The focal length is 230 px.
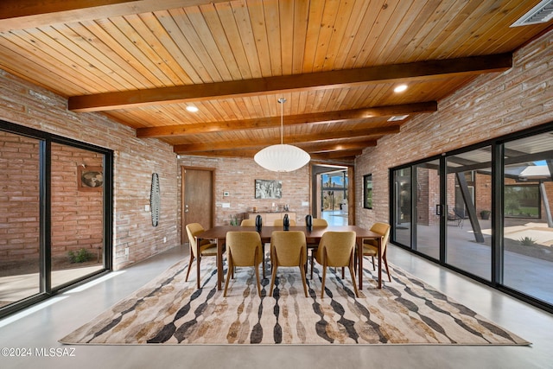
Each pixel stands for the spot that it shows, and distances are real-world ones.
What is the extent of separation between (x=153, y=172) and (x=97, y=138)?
5.08ft

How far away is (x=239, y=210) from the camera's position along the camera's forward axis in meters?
7.06

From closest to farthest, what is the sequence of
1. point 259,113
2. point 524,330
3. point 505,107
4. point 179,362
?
point 179,362
point 524,330
point 505,107
point 259,113

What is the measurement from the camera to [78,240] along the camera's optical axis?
4508 millimetres

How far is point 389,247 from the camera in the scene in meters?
5.54

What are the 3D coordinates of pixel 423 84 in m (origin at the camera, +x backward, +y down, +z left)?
(-3.15, -1.39, -2.04)

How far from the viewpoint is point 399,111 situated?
3.85 meters

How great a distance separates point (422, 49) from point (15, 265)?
22.4ft

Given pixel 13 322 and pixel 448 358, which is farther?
pixel 13 322

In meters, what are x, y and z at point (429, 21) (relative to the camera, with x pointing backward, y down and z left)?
(-1.92, -1.38, -1.28)

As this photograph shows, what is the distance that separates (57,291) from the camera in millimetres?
2963

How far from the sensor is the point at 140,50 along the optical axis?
85.0 inches

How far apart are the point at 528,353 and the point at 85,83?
199 inches

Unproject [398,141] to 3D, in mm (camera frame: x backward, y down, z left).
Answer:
(-5273, -1001, -2834)

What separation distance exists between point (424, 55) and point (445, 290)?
2.89 meters

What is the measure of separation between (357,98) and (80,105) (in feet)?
12.8

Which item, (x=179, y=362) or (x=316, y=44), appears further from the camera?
(x=316, y=44)

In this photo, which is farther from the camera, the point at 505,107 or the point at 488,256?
the point at 488,256

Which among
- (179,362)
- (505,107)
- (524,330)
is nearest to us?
(179,362)

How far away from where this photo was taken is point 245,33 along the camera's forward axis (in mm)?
1971

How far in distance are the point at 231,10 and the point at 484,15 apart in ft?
6.85

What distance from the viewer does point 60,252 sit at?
445 centimetres

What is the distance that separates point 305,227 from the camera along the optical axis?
12.6ft
